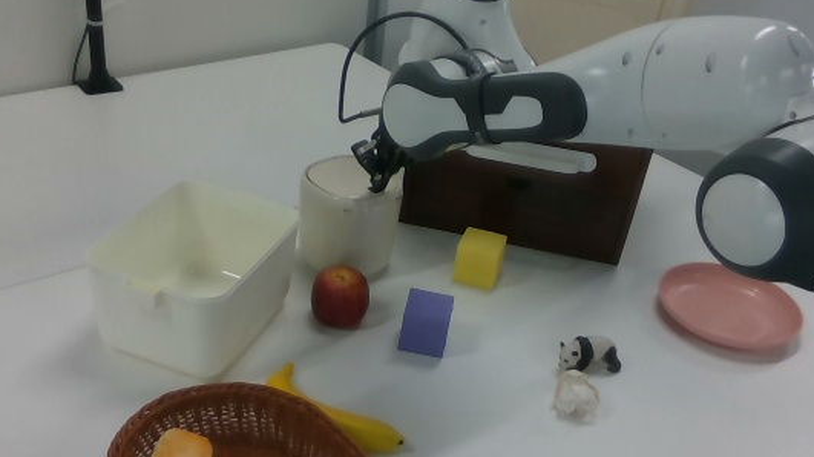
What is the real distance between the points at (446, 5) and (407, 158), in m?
0.27
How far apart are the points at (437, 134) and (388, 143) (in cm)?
24.7
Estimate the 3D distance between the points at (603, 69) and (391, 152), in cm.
42.7
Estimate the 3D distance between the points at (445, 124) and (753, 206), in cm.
34.3
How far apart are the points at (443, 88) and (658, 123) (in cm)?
22.1
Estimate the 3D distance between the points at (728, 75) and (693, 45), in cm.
4.4
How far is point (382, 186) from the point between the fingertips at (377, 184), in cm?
1.6
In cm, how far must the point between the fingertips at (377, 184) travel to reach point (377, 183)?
1.8
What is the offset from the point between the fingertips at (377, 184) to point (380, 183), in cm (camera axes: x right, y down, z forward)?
0.4, 0.0, -2.2
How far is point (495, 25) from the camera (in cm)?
97.4
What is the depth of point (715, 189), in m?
0.67
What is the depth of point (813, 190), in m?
0.63
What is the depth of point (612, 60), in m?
0.79
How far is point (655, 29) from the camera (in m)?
0.78
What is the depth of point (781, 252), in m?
0.65
